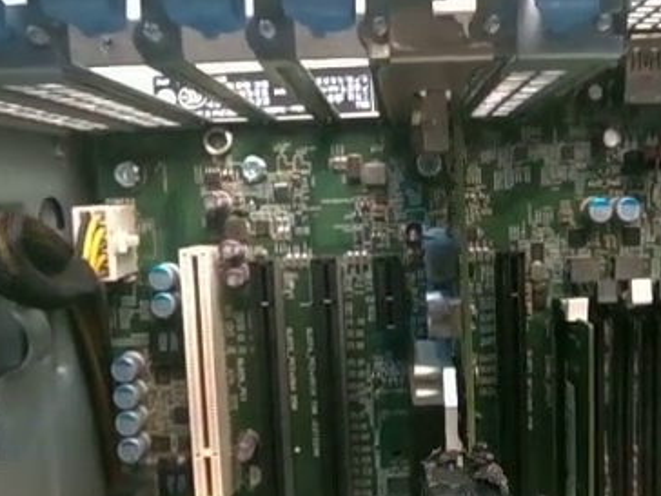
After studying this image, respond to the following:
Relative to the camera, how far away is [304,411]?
247mm

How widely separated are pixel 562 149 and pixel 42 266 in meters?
0.161

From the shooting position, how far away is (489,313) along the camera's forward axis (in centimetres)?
23.8

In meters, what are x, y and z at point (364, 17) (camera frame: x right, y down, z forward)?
(0.006, -0.041, 0.129)

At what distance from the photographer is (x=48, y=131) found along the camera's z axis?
0.229m

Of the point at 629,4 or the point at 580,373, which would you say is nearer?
the point at 629,4

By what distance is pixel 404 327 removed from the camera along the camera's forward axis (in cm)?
24.2

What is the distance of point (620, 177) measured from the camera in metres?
0.232

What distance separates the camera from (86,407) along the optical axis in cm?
24.9

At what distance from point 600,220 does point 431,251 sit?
0.070m

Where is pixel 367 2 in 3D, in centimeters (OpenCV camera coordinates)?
(0.7, -4.4, 12.8)

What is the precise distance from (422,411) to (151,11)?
0.106 meters

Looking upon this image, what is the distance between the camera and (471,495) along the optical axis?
146mm

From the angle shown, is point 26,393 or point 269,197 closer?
point 26,393

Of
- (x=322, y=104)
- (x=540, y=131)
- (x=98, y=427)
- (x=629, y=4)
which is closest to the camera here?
(x=629, y=4)

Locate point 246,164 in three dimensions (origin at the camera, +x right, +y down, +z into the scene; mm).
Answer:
(-27, -28, 243)

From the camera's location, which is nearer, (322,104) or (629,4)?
(629,4)

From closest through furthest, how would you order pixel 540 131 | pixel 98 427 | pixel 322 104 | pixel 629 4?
pixel 629 4 → pixel 322 104 → pixel 540 131 → pixel 98 427

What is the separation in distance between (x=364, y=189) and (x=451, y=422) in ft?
0.311

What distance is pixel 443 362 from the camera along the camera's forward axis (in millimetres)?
184

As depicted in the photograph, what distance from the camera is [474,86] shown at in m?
0.168

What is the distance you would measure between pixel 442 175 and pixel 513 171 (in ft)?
0.079

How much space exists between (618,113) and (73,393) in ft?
0.658
